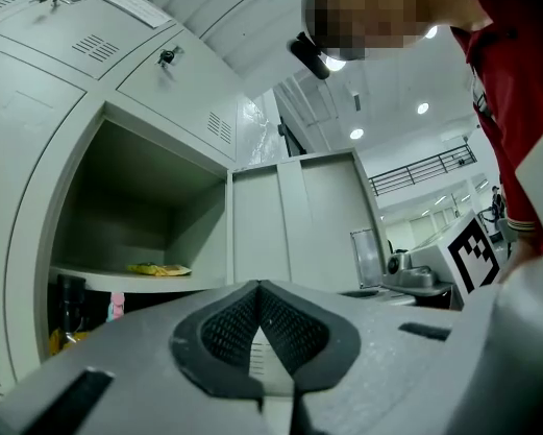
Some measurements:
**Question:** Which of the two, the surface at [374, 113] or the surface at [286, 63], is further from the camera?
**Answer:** The surface at [374, 113] sits farther back.

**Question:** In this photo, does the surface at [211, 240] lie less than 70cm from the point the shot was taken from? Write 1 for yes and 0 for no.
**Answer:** 1

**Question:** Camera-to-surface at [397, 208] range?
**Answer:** The surface at [397, 208] sits about 499cm away.

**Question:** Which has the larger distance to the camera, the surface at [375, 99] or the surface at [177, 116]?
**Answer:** The surface at [375, 99], by depth.

